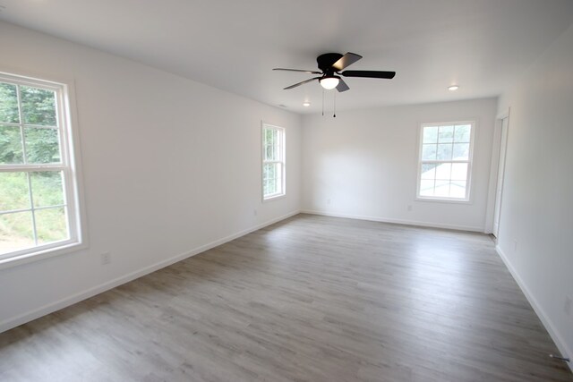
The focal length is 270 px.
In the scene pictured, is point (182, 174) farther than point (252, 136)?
No

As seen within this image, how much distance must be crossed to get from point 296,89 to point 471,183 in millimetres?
3770

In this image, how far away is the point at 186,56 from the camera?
2.87 m

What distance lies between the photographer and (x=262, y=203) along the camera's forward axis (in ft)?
17.8

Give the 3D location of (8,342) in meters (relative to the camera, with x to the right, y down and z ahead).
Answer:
(-2.15, 1.17, 2.07)

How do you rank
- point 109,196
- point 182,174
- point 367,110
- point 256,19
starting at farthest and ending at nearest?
point 367,110 > point 182,174 > point 109,196 > point 256,19

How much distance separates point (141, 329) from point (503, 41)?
407 centimetres

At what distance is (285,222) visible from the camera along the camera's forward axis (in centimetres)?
593

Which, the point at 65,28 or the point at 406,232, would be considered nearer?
the point at 65,28

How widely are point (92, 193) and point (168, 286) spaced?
125cm

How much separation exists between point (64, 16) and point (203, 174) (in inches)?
90.4

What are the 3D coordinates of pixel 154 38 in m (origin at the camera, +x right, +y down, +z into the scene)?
(-1.19, -1.38, 2.41)

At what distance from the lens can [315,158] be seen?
259 inches

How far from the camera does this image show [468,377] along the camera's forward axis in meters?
1.74

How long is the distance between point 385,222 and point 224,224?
3501 millimetres

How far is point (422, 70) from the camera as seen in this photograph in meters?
3.24

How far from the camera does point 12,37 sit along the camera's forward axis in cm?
215

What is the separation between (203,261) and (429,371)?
2845 millimetres

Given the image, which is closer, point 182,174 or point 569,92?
point 569,92

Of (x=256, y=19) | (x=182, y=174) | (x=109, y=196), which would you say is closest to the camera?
(x=256, y=19)

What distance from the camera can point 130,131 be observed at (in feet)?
9.82

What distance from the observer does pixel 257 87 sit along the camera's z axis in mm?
4035

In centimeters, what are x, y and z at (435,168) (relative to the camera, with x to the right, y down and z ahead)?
(301, -45, 541)
